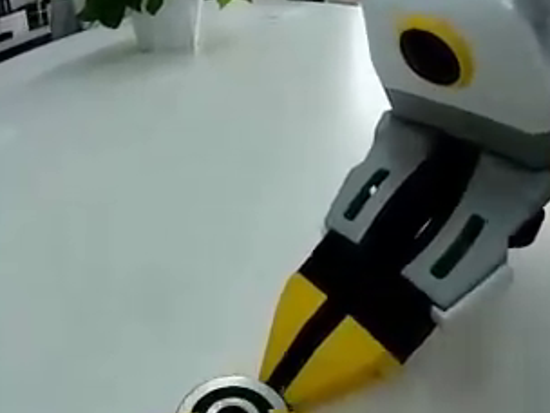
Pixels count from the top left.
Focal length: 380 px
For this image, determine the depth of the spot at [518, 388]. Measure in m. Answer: 0.144 m
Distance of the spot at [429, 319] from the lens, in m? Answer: 0.120 m
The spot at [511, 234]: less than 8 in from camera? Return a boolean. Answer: True
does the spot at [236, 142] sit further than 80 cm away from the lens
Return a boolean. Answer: False
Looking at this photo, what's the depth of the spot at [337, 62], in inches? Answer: 23.3 in
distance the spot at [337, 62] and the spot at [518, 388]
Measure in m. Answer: 0.552 m
